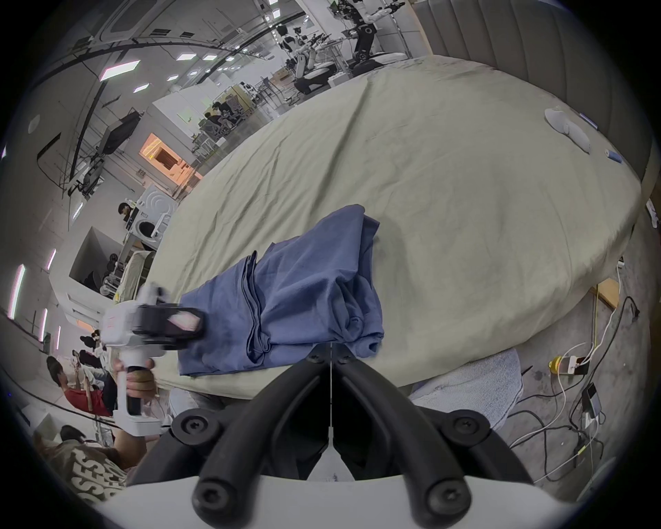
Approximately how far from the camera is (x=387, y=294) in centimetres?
19.5

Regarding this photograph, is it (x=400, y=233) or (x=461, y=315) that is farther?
(x=400, y=233)

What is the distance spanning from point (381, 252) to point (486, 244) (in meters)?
0.118

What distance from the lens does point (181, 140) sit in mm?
4489

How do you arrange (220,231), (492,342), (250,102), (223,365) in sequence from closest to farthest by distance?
(492,342) < (223,365) < (220,231) < (250,102)

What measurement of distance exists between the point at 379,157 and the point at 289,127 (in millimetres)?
522

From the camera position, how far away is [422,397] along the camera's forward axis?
161 millimetres

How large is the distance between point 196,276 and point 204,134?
22.528ft

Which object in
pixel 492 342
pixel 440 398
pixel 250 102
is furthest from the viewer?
pixel 250 102

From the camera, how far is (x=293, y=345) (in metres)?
0.209

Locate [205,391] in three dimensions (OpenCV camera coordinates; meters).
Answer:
(-0.234, 0.236, 0.266)

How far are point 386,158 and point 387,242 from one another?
168mm

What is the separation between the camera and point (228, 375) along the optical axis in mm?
243

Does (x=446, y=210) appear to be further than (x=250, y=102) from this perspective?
No

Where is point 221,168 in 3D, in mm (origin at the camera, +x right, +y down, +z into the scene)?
(-554, -492, 826)

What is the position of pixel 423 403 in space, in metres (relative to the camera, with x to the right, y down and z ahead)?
(0.097, 0.144, 0.155)

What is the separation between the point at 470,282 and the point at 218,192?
2.560 ft

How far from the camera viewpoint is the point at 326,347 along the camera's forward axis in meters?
0.098

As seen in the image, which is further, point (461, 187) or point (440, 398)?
point (461, 187)

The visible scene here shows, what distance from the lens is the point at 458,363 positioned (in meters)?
0.137

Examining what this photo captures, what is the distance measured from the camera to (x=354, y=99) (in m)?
0.489

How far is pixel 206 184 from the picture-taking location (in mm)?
848

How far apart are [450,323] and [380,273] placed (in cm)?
8.9
